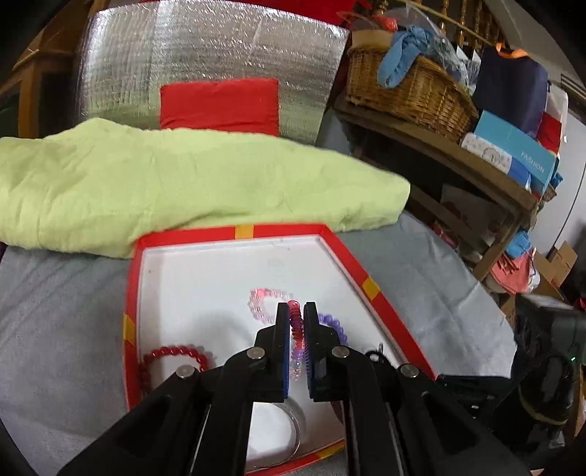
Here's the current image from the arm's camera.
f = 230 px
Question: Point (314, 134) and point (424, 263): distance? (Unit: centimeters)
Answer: 68.0 cm

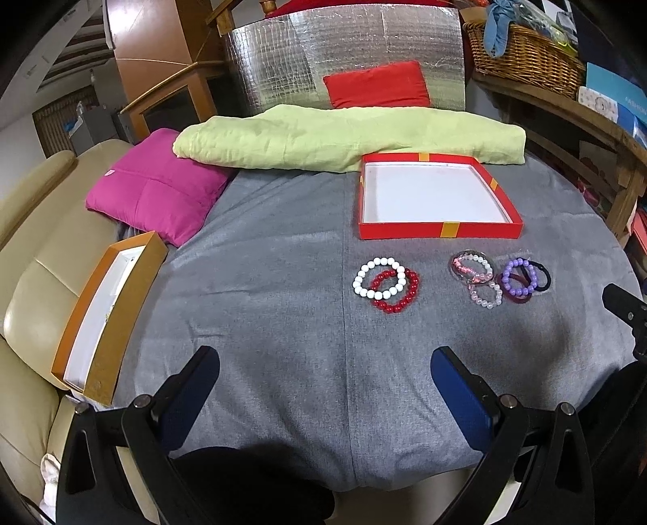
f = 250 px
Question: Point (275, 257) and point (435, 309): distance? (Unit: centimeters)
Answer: 24.1 cm

